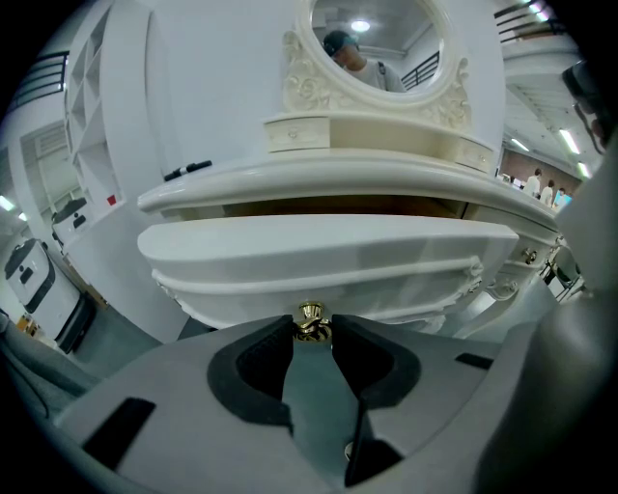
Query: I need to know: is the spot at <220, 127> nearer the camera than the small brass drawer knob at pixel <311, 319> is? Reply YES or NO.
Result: NO
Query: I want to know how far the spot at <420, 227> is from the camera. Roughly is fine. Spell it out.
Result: Nine centimetres
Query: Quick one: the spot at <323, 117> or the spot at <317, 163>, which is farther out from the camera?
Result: The spot at <323, 117>
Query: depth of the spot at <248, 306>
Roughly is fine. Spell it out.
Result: Ten centimetres
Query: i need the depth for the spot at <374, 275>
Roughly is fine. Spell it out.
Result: Nine centimetres
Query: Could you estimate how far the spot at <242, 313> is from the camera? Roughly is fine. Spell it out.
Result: Eleven centimetres
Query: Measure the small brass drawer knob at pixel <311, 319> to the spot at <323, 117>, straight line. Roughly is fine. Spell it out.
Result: Forty-one centimetres
